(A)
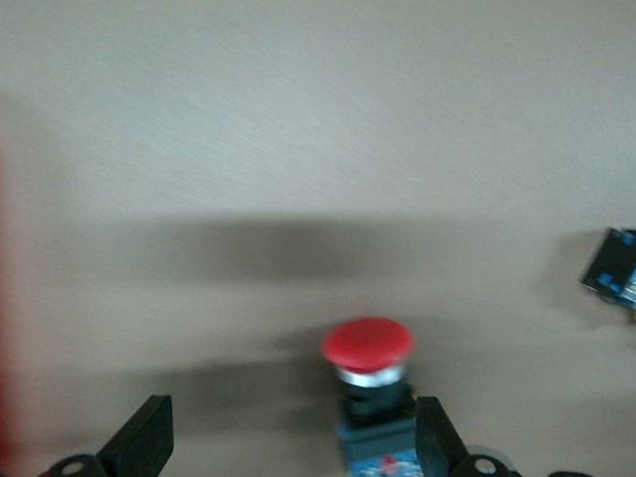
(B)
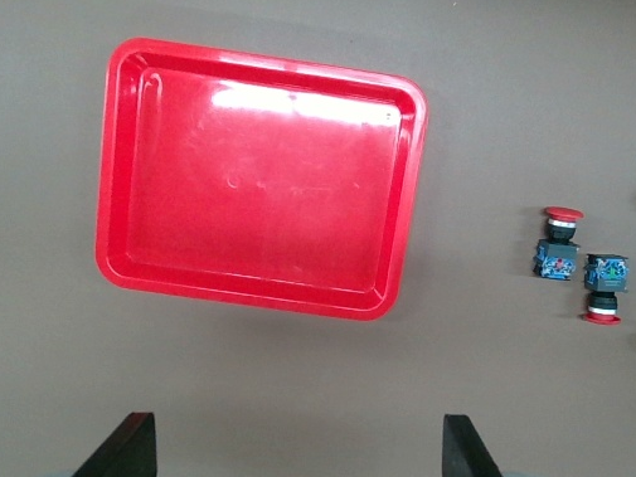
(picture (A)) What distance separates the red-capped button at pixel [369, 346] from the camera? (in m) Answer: Roughly 0.18 metres from the viewpoint.
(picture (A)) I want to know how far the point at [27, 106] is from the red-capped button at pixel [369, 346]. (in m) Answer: Around 0.18 metres, point to point.
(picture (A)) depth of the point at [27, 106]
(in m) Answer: Maybe 0.17 metres.
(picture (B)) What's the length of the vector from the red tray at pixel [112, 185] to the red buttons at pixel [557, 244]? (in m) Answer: Close to 0.49 metres.
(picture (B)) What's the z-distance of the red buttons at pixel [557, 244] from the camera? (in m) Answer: Approximately 0.53 metres.
